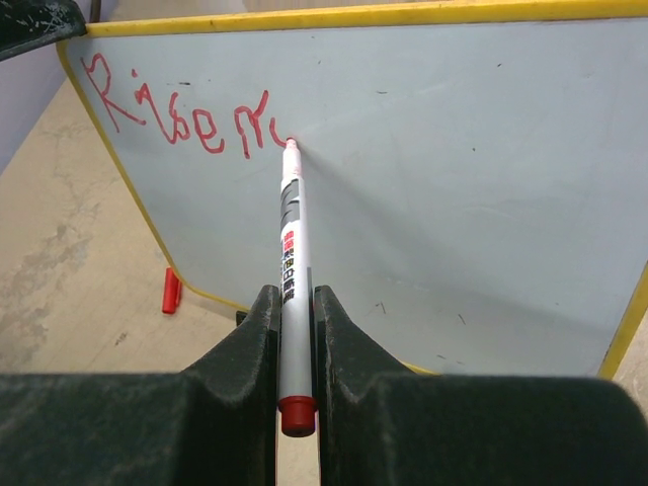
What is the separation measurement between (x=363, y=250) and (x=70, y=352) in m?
0.333

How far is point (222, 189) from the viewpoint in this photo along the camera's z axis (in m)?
0.250

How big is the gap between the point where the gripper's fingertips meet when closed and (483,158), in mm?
91

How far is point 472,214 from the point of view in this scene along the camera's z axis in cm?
18.2

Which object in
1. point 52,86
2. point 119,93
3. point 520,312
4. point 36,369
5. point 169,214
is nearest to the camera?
point 520,312

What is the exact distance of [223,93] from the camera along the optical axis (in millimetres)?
203

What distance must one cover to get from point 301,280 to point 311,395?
4.1 centimetres

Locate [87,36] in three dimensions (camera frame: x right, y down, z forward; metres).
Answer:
(-0.123, -0.107, 0.222)

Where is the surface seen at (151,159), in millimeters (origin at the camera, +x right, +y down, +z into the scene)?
(-106, -51, 265)

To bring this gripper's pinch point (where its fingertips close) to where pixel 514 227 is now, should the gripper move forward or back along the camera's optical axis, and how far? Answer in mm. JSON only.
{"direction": "forward", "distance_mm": 30}

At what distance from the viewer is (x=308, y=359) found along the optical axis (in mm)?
114

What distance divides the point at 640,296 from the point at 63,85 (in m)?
0.711

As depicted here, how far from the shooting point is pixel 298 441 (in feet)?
0.992

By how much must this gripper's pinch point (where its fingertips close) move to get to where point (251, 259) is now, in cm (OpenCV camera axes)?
(-3.9, -1.7, 13.7)

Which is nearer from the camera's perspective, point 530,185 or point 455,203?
point 530,185

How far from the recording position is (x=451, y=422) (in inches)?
1.26

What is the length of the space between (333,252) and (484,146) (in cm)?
10.4

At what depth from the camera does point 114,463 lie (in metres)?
0.029

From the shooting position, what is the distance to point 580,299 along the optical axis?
0.186 meters

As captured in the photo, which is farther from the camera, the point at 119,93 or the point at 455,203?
the point at 119,93

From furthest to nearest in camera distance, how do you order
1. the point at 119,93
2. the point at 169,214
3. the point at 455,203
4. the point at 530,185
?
the point at 169,214, the point at 119,93, the point at 455,203, the point at 530,185

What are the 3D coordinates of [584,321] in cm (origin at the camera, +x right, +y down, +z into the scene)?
(11.3, 3.4, 19.4)

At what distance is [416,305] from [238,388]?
0.180 meters

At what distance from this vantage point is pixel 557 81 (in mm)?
136

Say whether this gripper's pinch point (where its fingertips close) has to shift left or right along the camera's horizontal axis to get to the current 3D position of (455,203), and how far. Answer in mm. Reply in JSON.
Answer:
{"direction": "right", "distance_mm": 62}

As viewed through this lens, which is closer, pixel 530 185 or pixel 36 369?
pixel 530 185

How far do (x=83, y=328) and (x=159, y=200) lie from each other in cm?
20.6
